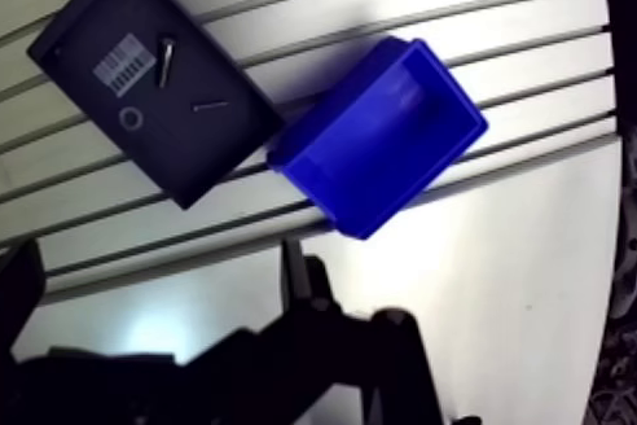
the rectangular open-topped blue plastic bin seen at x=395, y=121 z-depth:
459 millimetres.
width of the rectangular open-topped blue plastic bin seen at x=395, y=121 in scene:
117 millimetres.
